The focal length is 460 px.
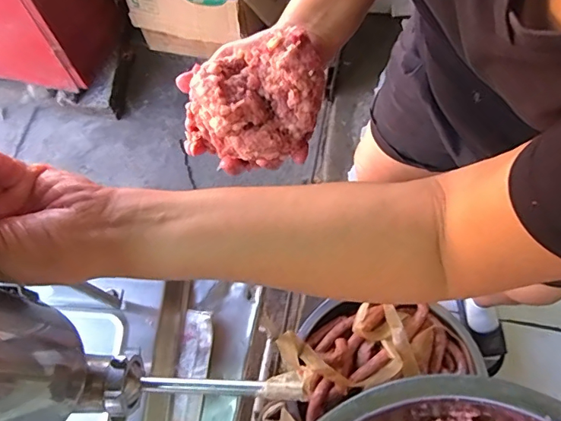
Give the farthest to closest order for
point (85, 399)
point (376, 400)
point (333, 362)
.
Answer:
point (333, 362) > point (376, 400) > point (85, 399)

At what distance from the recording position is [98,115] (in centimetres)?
149.4

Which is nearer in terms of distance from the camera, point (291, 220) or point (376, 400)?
point (291, 220)

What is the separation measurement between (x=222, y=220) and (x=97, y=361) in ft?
0.94

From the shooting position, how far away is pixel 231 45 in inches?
16.75

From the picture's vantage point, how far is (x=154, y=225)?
0.952ft

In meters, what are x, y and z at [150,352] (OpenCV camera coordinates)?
(-0.161, 0.177, 0.568)

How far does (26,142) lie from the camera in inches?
58.63

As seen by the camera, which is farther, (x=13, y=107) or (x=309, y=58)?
(x=13, y=107)

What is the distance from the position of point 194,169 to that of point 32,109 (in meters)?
0.57

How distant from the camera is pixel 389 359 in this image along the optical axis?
3.367 ft

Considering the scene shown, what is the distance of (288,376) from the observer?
0.48 m

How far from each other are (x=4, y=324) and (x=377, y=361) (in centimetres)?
80.0

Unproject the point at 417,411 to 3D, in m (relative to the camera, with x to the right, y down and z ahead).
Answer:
(0.207, 0.303, 0.691)

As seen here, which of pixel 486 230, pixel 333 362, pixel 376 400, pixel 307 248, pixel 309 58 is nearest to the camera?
pixel 486 230

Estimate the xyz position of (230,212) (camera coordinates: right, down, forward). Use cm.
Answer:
(-3.3, 0.1, 30.1)

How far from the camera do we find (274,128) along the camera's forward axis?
14.42 inches

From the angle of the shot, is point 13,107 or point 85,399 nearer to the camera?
point 85,399

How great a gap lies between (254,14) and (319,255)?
1132mm

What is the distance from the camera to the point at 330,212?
30.0cm

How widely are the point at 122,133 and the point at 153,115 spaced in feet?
0.38

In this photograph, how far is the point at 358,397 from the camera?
0.65m

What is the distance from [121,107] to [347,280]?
142.7 cm
